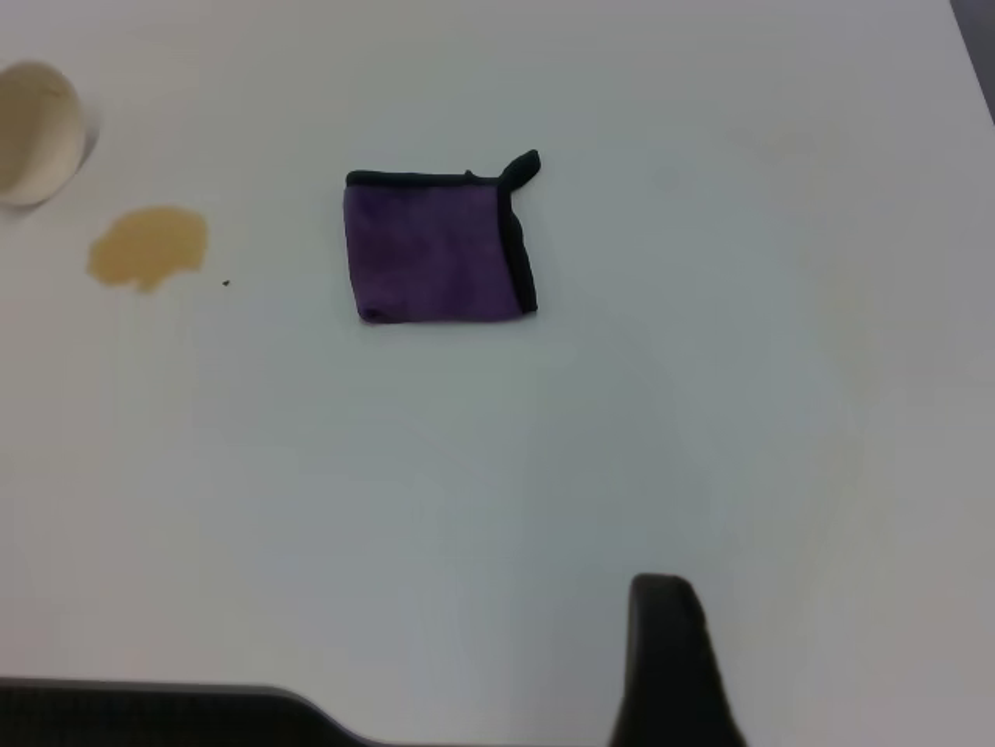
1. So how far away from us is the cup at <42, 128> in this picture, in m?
0.642 m
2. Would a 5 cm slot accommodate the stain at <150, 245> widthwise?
no
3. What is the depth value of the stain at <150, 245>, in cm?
60.8 cm
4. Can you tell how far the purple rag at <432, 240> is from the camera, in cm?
60.0 cm
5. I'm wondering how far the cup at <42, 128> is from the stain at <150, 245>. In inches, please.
4.8 in
